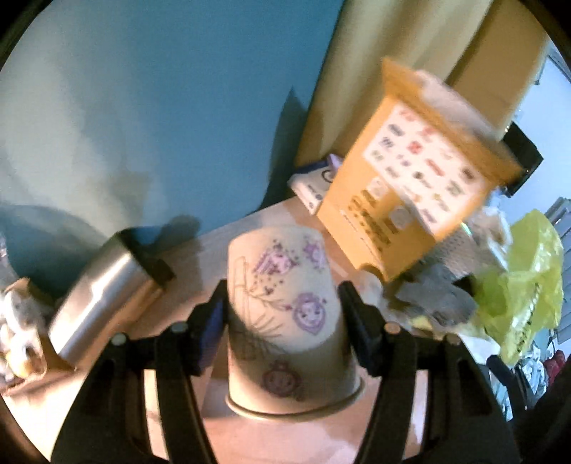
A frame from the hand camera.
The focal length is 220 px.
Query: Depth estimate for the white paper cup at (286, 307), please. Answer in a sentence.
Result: Seen from the camera, the white paper cup at (286, 307) lies at a depth of 8.5 cm.
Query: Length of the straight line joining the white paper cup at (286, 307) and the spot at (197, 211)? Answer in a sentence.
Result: Measured point to point, the white paper cup at (286, 307) and the spot at (197, 211) are 22.0 cm apart.
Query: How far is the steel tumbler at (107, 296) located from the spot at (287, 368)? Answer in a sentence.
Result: The real-world distance between the steel tumbler at (107, 296) and the spot at (287, 368) is approximately 19.0 cm.
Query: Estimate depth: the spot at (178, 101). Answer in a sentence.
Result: The spot at (178, 101) is at a depth of 14.7 cm.
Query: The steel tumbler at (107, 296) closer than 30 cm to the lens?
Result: Yes
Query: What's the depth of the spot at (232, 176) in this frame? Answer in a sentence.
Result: Measured from the camera, the spot at (232, 176) is 26.1 cm away.
